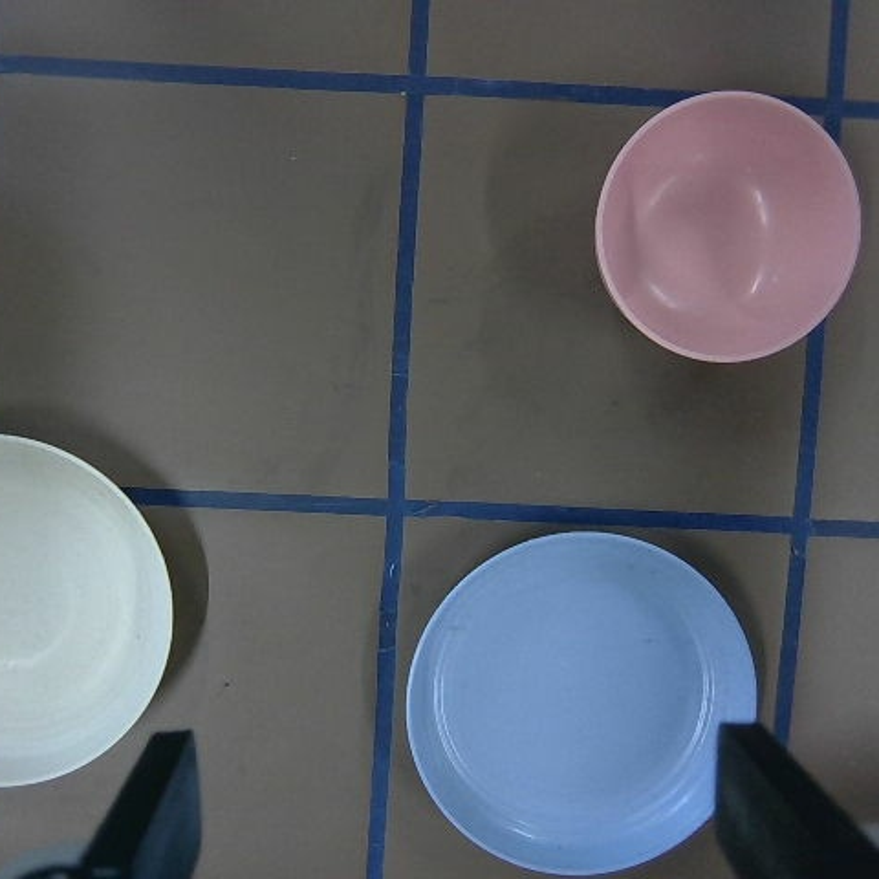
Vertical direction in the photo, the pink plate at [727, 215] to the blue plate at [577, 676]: down.
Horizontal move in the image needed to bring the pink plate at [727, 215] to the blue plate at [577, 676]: left.
